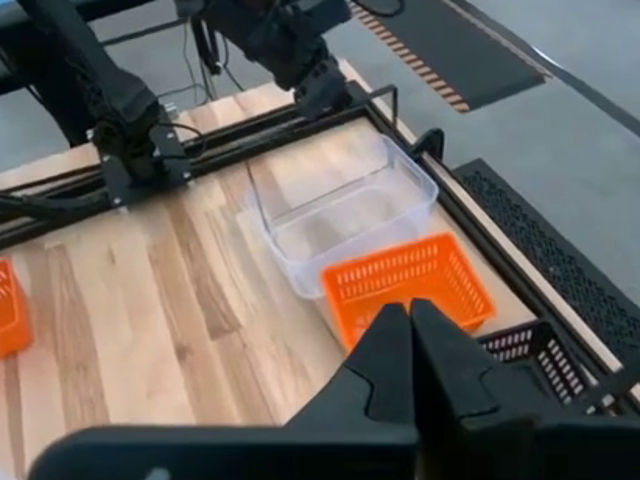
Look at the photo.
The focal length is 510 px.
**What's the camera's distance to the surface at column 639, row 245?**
Looks like 162.5 centimeters.

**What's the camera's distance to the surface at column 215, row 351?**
Looks like 61.6 centimeters.

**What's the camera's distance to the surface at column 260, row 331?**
Looks like 62.6 centimeters.

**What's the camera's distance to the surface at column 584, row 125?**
Looks like 203.1 centimeters.

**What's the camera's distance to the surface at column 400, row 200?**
Looks like 73.5 centimeters.

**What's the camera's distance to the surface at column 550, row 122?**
Looks like 206.0 centimeters.

